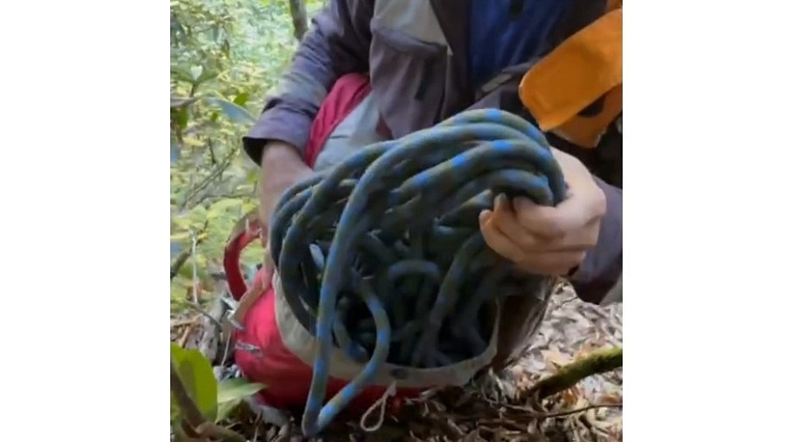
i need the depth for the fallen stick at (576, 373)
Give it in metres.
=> Looks like 1.716 m.
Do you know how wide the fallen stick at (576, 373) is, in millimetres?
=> Looks like 19 mm.
